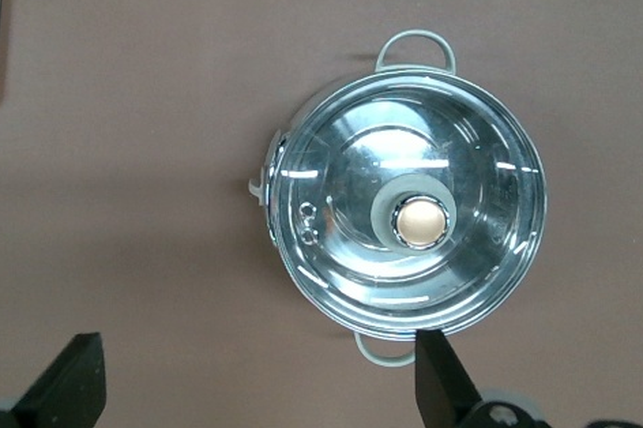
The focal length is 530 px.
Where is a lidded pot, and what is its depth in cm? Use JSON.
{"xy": [409, 206], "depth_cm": 40.2}
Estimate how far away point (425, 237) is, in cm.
40.2
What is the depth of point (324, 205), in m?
0.505
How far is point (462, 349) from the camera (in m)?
0.607
